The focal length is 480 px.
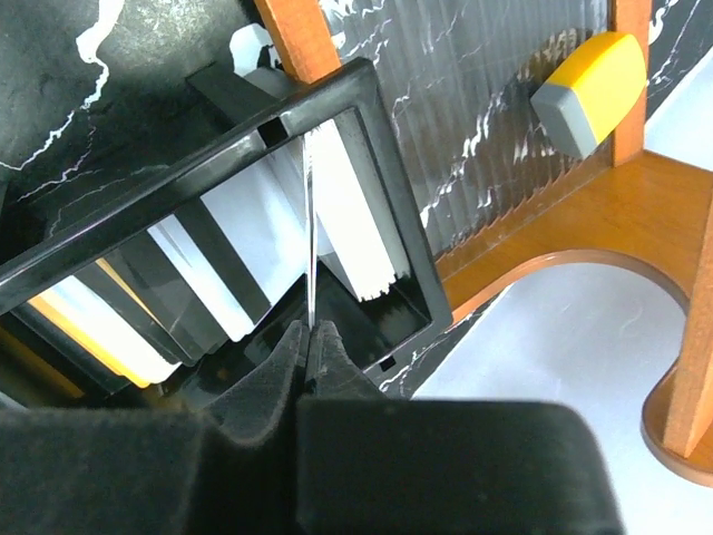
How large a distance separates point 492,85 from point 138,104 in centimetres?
17.4

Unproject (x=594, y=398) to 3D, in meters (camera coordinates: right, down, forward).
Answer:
(0.157, 0.086, 0.323)

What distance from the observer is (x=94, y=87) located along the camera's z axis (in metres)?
0.172

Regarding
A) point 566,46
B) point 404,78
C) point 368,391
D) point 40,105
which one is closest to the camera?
point 368,391

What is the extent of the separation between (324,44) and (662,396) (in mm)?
197

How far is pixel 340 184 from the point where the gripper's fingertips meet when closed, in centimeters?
5.4

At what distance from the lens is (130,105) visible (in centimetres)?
18.0

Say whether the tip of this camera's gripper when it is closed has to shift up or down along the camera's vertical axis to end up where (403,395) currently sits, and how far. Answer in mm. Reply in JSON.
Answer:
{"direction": "down", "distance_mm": 74}

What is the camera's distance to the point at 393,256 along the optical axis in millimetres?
196

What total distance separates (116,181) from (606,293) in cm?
32.2

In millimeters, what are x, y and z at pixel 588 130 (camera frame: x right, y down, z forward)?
(121, -71, 257)

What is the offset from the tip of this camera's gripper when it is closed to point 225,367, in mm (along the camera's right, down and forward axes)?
(-47, 27, 74)

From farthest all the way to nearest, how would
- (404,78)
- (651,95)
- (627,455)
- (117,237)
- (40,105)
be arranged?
(651,95) > (627,455) > (404,78) > (40,105) > (117,237)

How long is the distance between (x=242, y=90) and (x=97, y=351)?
126 millimetres

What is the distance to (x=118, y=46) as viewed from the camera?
0.556ft

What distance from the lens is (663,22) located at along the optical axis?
29.7 centimetres

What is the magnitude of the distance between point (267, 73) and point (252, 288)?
0.297 feet

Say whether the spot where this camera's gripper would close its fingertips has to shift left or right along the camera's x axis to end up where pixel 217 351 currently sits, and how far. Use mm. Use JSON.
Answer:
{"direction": "left", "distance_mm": 52}

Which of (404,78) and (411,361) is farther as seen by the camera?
(411,361)

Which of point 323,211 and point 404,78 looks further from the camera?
point 404,78

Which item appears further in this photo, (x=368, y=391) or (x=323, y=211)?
(x=323, y=211)

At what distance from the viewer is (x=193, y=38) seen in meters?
0.180

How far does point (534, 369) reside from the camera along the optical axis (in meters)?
0.357

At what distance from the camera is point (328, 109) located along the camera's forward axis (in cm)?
13.6

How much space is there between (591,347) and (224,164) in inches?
11.81

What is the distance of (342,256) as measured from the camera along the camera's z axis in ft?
0.632

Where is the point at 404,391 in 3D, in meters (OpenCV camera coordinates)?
(0.035, 0.091, 0.354)
